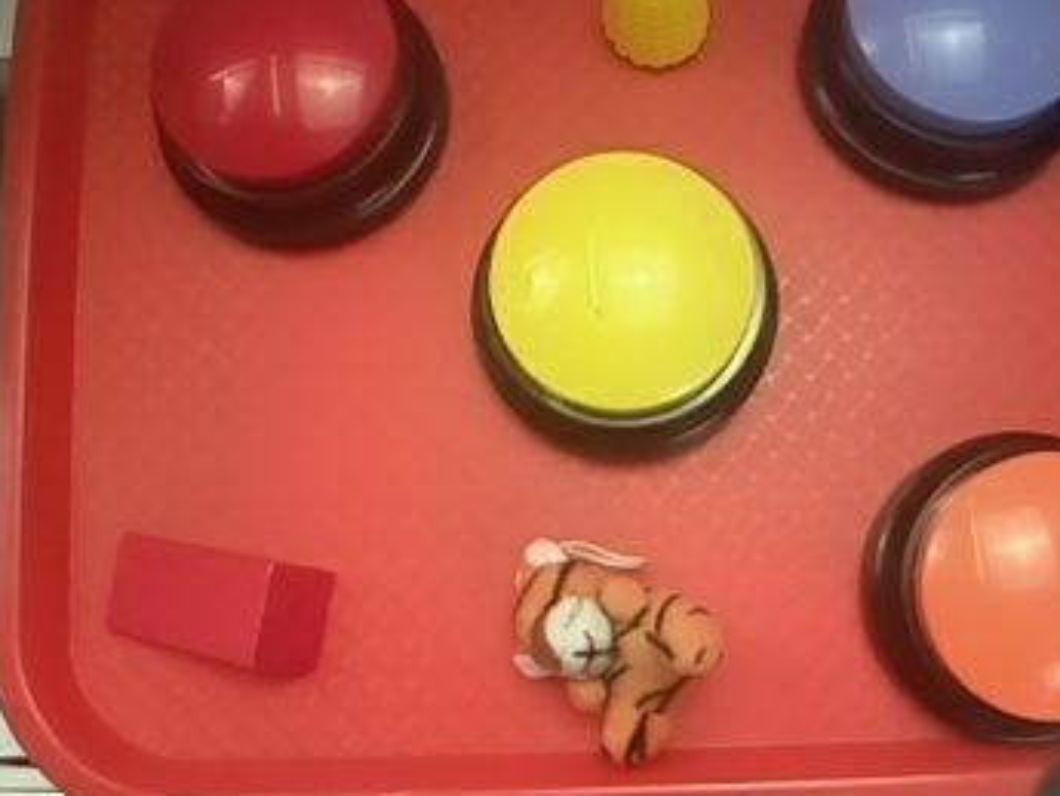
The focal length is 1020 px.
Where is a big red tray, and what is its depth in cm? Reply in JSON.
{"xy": [342, 413], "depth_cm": 30.4}
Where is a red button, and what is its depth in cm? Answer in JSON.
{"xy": [284, 75], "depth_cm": 27.9}
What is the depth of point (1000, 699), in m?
0.265
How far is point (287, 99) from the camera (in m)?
0.280
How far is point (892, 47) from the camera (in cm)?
28.4
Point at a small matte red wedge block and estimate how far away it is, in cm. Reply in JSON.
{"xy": [219, 603], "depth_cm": 28.2}
